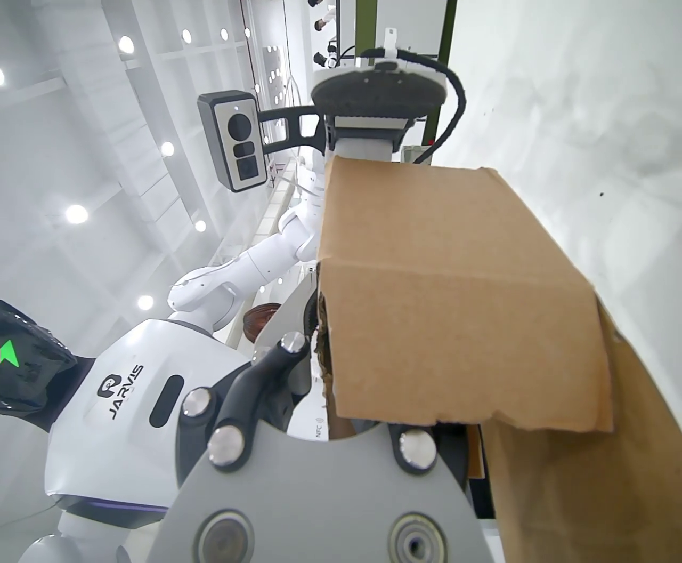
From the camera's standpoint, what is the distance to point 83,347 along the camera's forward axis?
3001mm

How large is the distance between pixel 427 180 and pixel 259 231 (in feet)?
21.006

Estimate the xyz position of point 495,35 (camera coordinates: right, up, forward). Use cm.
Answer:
(19.6, 28.7, 28.0)

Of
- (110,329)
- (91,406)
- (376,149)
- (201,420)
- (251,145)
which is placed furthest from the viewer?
(110,329)

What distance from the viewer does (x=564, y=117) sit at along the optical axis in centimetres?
19.7

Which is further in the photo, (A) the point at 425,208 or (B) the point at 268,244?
(B) the point at 268,244

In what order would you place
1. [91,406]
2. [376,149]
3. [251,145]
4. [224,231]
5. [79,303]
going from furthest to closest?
[224,231], [79,303], [91,406], [251,145], [376,149]

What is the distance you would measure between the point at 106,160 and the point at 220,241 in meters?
2.246

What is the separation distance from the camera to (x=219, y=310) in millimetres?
537

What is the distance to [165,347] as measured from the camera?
0.378m

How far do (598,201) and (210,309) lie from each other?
596 mm

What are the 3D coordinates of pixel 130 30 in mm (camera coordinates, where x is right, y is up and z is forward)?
(-2917, 3415, 3166)

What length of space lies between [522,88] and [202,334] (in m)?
0.572

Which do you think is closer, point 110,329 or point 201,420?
point 201,420

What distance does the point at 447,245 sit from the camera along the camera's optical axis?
68 mm

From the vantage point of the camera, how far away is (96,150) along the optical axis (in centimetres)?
315.9

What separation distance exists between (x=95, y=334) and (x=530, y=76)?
15.021 ft

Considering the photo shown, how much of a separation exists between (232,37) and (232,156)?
717.5 cm

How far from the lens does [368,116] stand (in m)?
0.118

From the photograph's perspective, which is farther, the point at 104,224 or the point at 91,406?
the point at 104,224

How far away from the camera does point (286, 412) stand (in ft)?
0.264

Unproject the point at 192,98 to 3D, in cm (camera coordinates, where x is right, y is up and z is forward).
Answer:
(-252.2, 302.0, 424.1)

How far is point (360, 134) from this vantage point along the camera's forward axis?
144 mm
